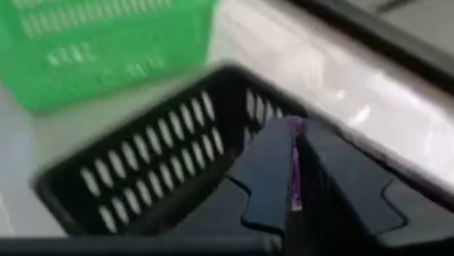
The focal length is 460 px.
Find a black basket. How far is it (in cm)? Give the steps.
Position in the image: (130, 184)
Endpoints: (63, 226), (284, 95)
Apparent size = sqrt((284 - 63)**2 + (226 - 95)**2) = 257 px
Actual size ~ 10.9 cm
Depth = focal length * actual size / apparent size = 460 * 10.9 / 257 = 19.5 cm
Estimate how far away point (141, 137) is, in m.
0.21
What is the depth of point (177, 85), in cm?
31.6
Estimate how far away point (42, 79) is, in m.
0.28
